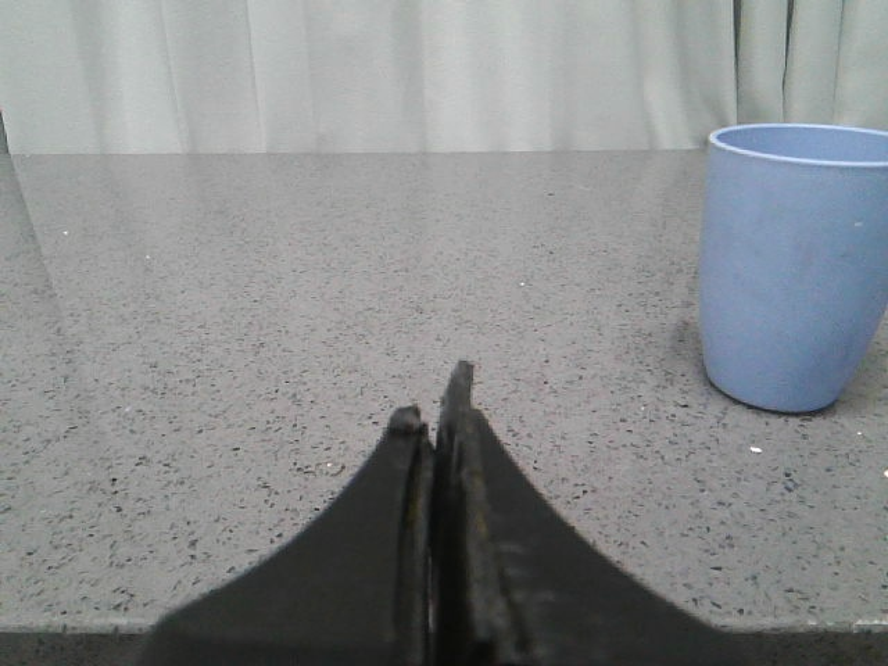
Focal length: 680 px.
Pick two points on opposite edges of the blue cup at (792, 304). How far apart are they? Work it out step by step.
Real size ≈ 12.1 cm
Edge pixels: (792, 124), (792, 412)
Size in the image = 412 − 124 = 288 px
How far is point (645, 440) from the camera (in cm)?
26.4
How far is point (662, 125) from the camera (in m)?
0.759
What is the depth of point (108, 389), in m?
0.307
